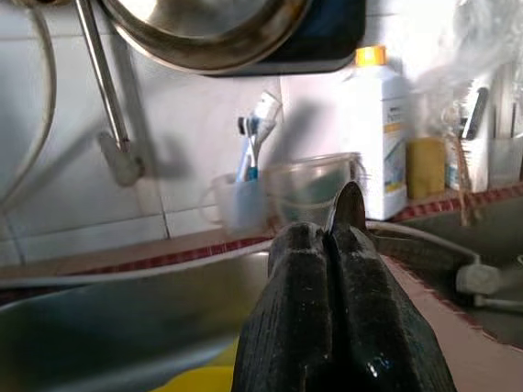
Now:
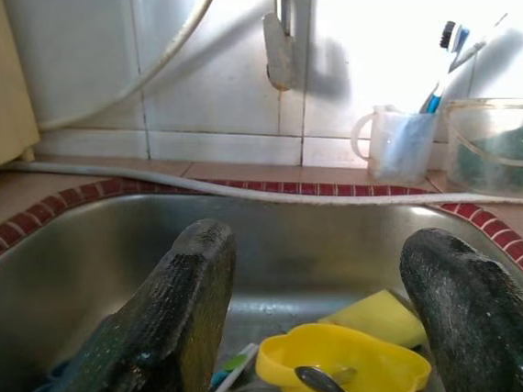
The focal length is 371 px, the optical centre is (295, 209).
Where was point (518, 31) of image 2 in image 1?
[309, 104]
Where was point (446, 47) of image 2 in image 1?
[244, 134]
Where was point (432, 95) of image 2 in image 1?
[249, 166]
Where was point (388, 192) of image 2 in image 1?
[238, 245]
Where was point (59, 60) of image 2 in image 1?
out of view
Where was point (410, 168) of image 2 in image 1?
[251, 222]
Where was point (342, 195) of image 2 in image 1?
[201, 257]
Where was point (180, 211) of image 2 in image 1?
[59, 306]
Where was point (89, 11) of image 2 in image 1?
out of view
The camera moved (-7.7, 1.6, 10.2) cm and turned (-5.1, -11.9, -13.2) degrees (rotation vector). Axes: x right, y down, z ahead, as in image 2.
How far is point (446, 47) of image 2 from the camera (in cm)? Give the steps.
Match in image 1: (244, 134)
Lens distortion: small
Without the rotation = (244, 134) rotated by (5.1, 11.9, 13.2) degrees = (343, 98)
Shift in x = 343 − 446 = -103 px
Pixels from centre = 343 − 295 = 48 px
Depth = (focal length × move right − pixels from centre × move ahead) ÷ shift = (371 × (-7.7) − 48 × 10.2) ÷ (-103) = (-2856.7 − 489.6) ÷ (-103) = -3346.3 ÷ (-103) = 32.5 cm
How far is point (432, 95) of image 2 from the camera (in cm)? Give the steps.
Match in image 1: (249, 166)
Lens distortion: small
Without the rotation = (249, 166) rotated by (5.1, 11.9, 13.2) degrees = (341, 132)
Shift in x = 341 − 432 = -91 px
Pixels from centre = 341 − 295 = 46 px
Depth = (focal length × move right − pixels from centre × move ahead) ÷ shift = (371 × (-7.7) − 46 × 10.2) ÷ (-91) = (-2856.7 − 469.2) ÷ (-91) = -3325.9 ÷ (-91) = 36.5 cm
